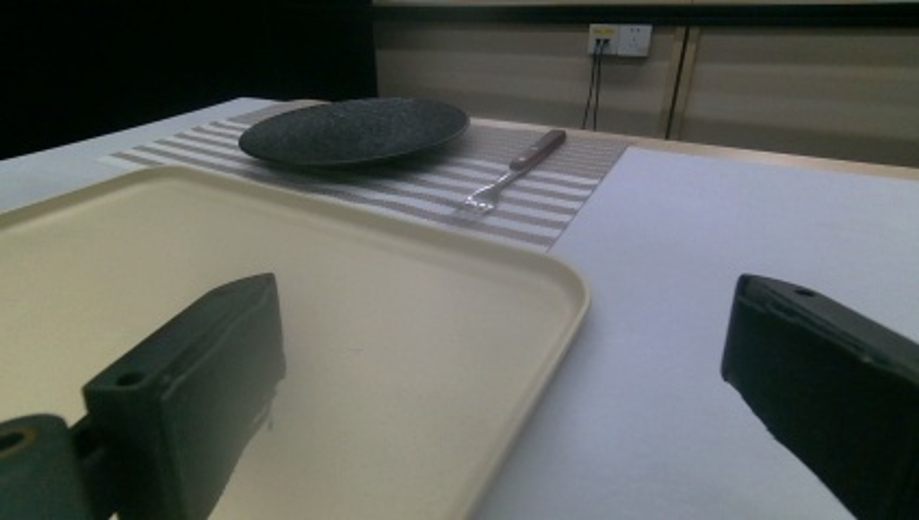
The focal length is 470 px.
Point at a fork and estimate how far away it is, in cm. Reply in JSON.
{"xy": [480, 200], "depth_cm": 33.3}
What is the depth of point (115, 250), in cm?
28.7
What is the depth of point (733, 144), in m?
1.361
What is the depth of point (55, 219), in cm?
32.9
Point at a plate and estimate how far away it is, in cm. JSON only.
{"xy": [350, 135], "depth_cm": 46.1}
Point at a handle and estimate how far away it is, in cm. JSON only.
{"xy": [549, 141], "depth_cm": 40.9}
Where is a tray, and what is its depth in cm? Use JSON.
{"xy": [432, 315], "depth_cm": 22.0}
